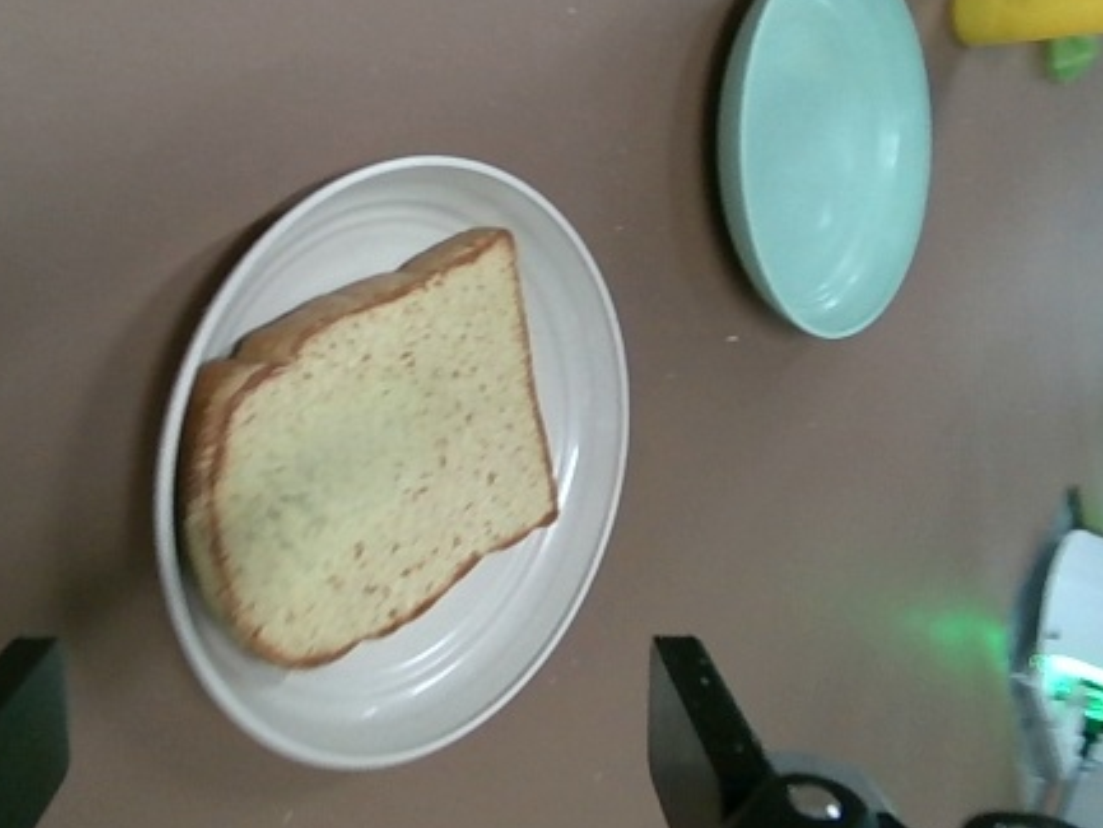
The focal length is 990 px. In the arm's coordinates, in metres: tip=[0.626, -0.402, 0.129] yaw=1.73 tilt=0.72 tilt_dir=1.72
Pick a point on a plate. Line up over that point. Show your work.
Plate: pixel (419, 686)
Going straight down, the gripper lands at: (54, 483)
Offset right in the picture ≈ 0.115 m
Offset up in the picture ≈ -0.095 m
Picture right, in the arm's axes = (cos(yaw), sin(yaw)) = (cos(1.73), sin(1.73)) = (-0.159, 0.987)
Picture up, in the arm's axes = (-sin(yaw), cos(yaw)) = (-0.987, -0.159)
Move = offset right * picture right + offset up * picture up = 0.115 * (-0.159, 0.987) + (-0.095) * (-0.987, -0.159) = (0.075, 0.129) m
New position = tip + move = (0.626, -0.402) + (0.075, 0.129) = (0.701, -0.273) m
Distance to move = sqrt(0.075^2 + 0.129^2) = 0.149 m
Lined up to begin with (within 0.02 m)? 0.149 >= 0.02, so no
